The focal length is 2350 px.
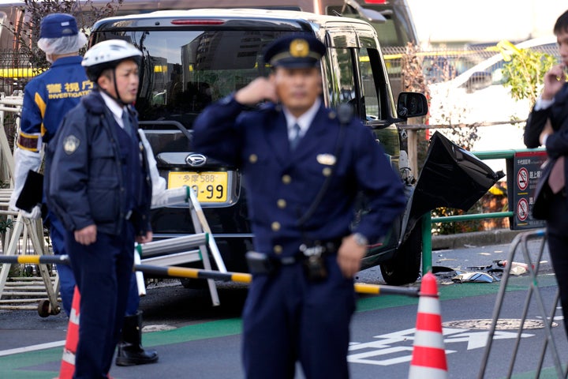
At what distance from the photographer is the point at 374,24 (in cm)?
3959

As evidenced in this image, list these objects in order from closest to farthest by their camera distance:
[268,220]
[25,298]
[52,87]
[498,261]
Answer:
[268,220] → [52,87] → [25,298] → [498,261]

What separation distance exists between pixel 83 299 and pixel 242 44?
593cm

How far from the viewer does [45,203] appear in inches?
559

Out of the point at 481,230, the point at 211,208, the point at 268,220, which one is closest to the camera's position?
the point at 268,220

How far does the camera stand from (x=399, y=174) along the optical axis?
20.2m

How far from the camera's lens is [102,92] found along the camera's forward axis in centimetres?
1205

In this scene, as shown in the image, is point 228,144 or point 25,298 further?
point 25,298

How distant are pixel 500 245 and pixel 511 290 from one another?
8326 millimetres

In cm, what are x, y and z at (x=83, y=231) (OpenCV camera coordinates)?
(-96, 20, 1127)

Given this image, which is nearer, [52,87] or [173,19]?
[52,87]

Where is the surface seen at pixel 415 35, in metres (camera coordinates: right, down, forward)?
(2.27, -2.66, 40.56)

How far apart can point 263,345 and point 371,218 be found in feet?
2.18

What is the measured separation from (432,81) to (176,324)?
56.8 feet

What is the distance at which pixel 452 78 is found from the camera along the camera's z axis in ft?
113

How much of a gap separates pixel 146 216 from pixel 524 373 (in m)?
2.87

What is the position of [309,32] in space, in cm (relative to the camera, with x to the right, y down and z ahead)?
(19, -115, 1725)

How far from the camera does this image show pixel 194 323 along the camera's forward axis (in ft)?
57.7

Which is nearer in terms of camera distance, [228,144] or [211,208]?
[228,144]

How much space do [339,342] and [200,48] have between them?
9037mm

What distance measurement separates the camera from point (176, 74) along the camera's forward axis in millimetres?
17344

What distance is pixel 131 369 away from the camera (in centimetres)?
1420

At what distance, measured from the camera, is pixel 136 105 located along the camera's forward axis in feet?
57.0
